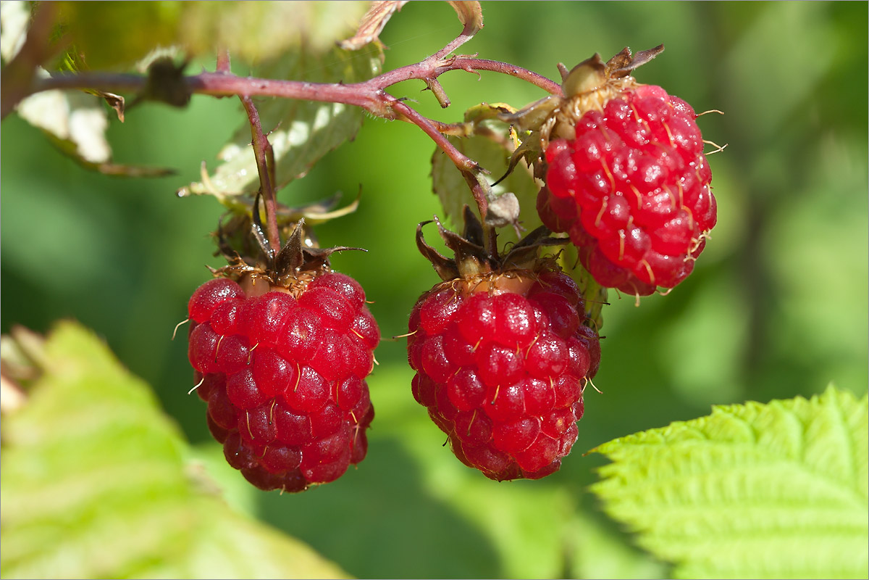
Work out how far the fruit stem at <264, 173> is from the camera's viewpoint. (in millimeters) around 116 mm
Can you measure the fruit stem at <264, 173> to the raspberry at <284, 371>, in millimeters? around 19 mm
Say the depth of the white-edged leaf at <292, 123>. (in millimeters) around 142 mm
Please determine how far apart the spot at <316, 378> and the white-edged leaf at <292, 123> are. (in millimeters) around 40 mm
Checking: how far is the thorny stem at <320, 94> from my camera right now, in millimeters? around 104 mm
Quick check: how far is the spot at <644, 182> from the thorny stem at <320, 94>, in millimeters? around 30 mm
